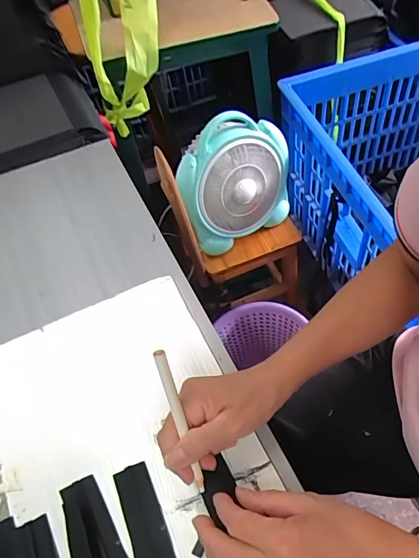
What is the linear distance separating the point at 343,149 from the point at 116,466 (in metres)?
1.014

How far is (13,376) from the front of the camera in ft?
1.474

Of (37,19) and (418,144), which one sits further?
(418,144)

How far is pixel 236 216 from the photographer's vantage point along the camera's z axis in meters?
0.881

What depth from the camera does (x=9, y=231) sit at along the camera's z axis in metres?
0.594

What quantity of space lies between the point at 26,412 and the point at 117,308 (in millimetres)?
139

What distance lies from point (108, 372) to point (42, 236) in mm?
232

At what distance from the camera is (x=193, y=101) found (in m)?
1.697

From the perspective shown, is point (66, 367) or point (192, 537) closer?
point (192, 537)

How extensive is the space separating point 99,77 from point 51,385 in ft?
1.735

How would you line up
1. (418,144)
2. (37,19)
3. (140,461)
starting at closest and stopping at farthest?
(140,461) → (37,19) → (418,144)

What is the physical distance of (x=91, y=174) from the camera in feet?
2.157

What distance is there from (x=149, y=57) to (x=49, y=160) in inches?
10.54

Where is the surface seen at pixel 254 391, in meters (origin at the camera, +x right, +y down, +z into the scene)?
(0.039, 0.098, 0.341)

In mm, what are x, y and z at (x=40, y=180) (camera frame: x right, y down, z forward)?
(-223, -123, 647)

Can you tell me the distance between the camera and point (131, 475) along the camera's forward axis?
1.212 ft

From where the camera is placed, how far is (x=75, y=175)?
2.150ft

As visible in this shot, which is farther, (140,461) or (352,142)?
(352,142)

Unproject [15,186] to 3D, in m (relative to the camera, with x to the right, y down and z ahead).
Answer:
(-0.254, -0.113, 0.640)

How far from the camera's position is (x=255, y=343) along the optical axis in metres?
1.034

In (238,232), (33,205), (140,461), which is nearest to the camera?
(140,461)

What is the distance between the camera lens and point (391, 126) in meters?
1.127

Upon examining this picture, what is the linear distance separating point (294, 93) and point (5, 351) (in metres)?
0.801
